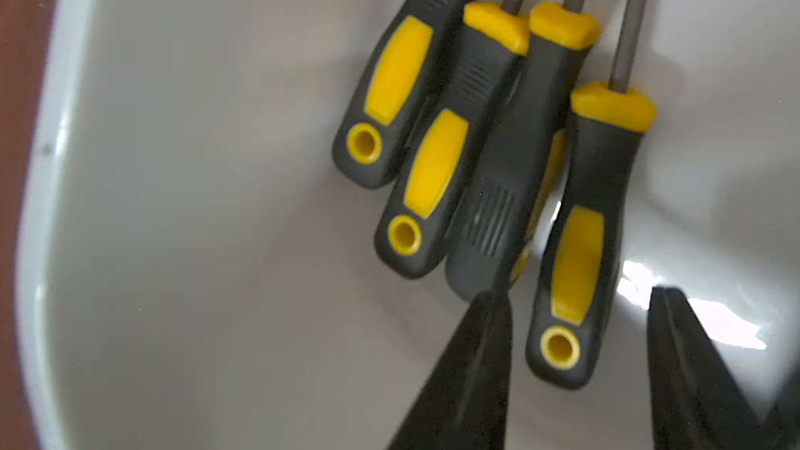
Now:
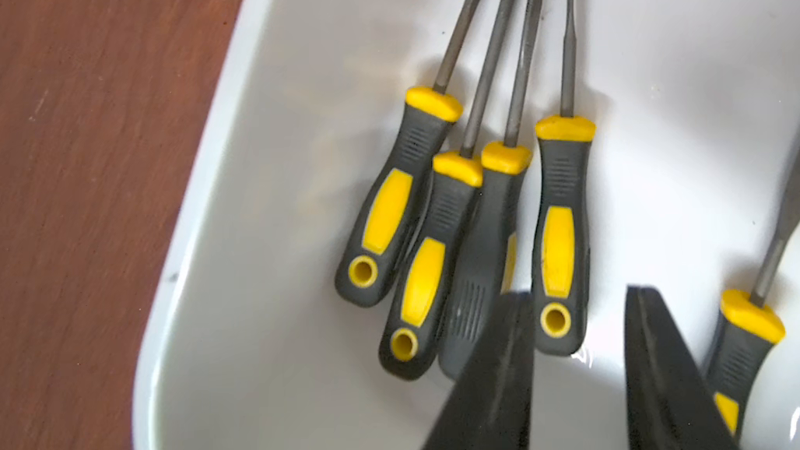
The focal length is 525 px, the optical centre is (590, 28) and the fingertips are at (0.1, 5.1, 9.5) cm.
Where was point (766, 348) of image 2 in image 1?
out of view
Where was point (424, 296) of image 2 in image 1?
[435, 181]
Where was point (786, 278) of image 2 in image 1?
out of view
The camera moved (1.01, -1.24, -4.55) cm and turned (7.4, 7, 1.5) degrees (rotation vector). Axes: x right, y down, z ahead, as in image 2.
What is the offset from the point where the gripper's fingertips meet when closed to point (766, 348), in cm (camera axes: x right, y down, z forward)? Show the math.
Match in image 1: out of view, so can't triangulate
Estimated depth ≈ 13.6 cm
Right of the camera ≈ 4.6 cm
Down from the camera ≈ 7.7 cm
From the fingertips = (right, down, depth) − fingertips = (4.6, 7.7, 13.6) − (0.1, 5.1, 9.5) = (4.5, 2.6, 4.1) cm
Would the fingertips close on that exact spot? no
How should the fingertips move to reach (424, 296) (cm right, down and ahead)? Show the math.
Match in image 1: (435, 181)
Lens distortion: small, but non-square pixels can throw off triangulation
Estimated depth ≈ 15.1 cm
Right of the camera ≈ -4.8 cm
Down from the camera ≈ 7.2 cm
From the fingertips = (right, down, depth) − fingertips = (-4.8, 7.2, 15.1) − (0.1, 5.1, 9.5) = (-4.9, 2.1, 5.6) cm
Would the fingertips close on that exact spot? no
